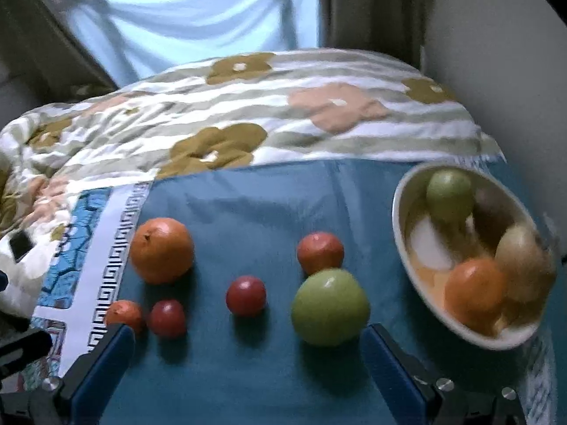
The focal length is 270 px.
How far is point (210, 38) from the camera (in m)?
1.082
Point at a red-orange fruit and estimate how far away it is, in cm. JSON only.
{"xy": [321, 253], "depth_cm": 19.9}
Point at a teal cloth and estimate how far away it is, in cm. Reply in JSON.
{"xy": [245, 411], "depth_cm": 17.3}
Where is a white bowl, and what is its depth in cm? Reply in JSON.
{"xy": [399, 231], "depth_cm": 18.9}
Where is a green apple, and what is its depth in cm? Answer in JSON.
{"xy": [331, 308], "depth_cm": 15.9}
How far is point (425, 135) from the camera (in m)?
0.546
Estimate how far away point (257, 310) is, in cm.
20.1
